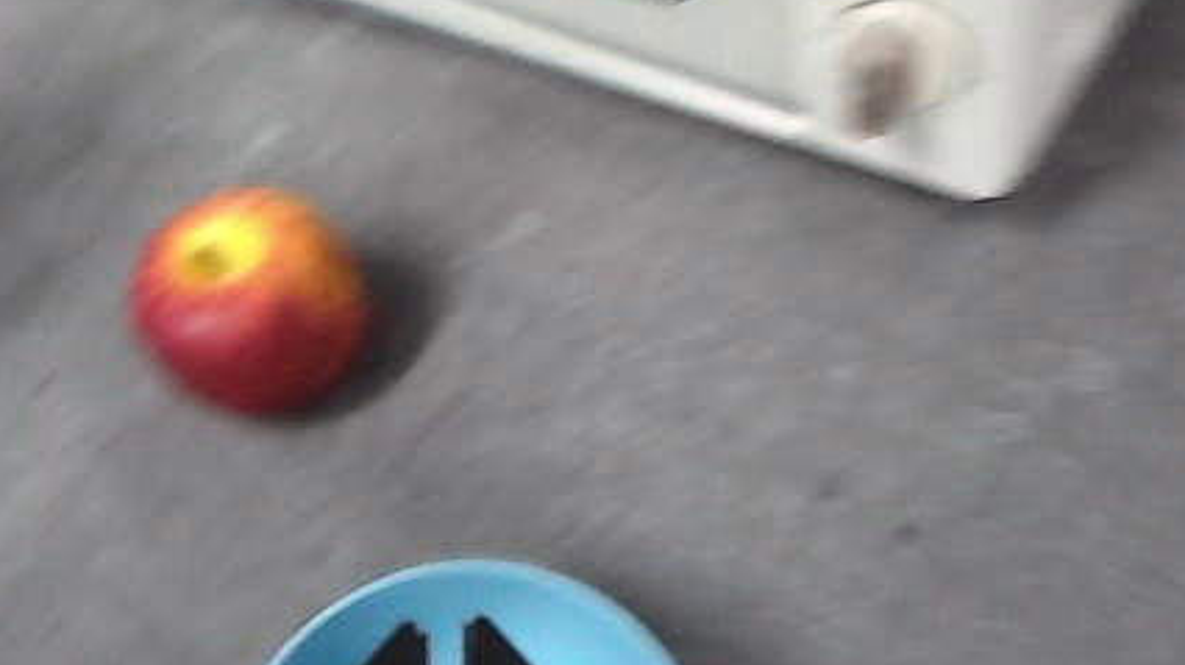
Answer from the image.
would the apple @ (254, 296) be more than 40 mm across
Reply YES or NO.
YES
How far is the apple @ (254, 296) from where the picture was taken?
The camera is 39.0 cm from the apple @ (254, 296).
